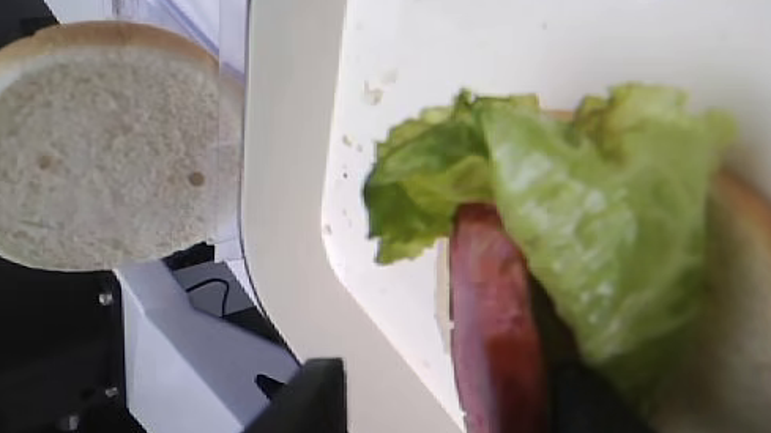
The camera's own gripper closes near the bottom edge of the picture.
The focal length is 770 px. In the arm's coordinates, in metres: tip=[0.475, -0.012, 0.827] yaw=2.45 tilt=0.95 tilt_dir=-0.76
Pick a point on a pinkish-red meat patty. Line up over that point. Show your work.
Pinkish-red meat patty: at (497, 391)
Going straight down, the gripper lands at: (660, 333)
Offset right in the picture ≈ 0.007 m (measured in the arm's xy plane; from this camera angle, the point appears left of the landing spot)
Offset up in the picture ≈ 0.007 m (measured in the arm's xy plane; from this camera angle, the point appears below the landing spot)
Picture right, in the arm's axes = (cos(yaw), sin(yaw)) = (cos(2.45), sin(2.45)) = (-0.770, 0.638)
Picture up, in the arm's axes = (-sin(yaw), cos(yaw)) = (-0.638, -0.770)
Move = offset right × picture right + offset up × picture up = 0.007 × (-0.770, 0.638) + 0.007 × (-0.638, -0.770) = (-0.010, -0.001) m
Target = tip + move = (0.475, -0.012) + (-0.010, -0.001) = (0.465, -0.013) m
Distance to move = √((-0.010)² + (-0.001)²) = 0.010 m
Lined up to begin with (within 0.02 m)? 0.010 < 0.02, so yes
